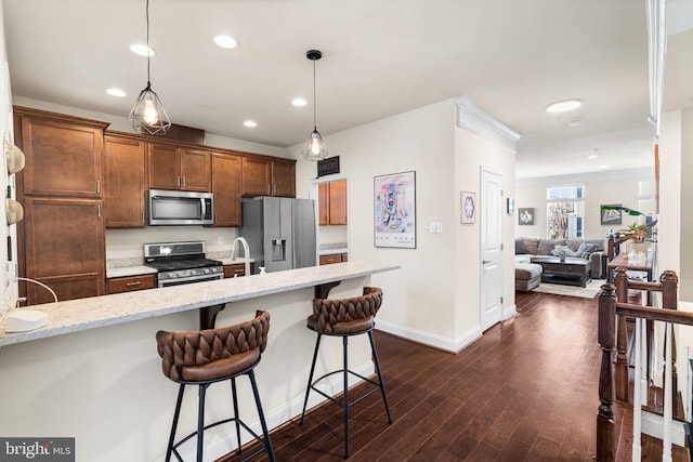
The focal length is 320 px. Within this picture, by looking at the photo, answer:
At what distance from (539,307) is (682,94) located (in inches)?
137

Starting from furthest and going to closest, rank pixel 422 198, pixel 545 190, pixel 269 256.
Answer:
pixel 545 190, pixel 269 256, pixel 422 198

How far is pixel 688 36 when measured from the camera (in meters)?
1.71

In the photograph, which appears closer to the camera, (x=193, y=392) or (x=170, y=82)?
(x=193, y=392)

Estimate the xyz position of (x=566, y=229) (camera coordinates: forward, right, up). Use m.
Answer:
(9.12, 6.34, 0.03)

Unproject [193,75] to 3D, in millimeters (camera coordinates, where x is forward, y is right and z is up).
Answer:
(2760, -1333, 1357)

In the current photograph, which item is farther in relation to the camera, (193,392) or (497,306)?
(497,306)

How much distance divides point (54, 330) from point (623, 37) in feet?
12.0

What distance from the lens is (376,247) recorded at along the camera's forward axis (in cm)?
414

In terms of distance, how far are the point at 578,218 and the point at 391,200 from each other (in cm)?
785

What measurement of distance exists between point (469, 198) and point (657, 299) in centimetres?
196

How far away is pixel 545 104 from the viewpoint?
354 centimetres

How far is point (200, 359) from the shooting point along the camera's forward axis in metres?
1.37

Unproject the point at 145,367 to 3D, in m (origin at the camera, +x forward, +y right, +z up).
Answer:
(1.58, -1.00, -0.68)

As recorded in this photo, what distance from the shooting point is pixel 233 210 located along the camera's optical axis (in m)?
4.59

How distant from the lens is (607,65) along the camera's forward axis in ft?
8.80

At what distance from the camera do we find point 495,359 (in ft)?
10.6

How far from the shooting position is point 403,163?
12.5 feet

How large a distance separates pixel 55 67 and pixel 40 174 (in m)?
0.96

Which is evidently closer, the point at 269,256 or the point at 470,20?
the point at 470,20

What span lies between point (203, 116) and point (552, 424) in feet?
14.7

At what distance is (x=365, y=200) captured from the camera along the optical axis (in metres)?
4.25

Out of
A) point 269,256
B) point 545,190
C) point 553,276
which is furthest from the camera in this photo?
point 545,190
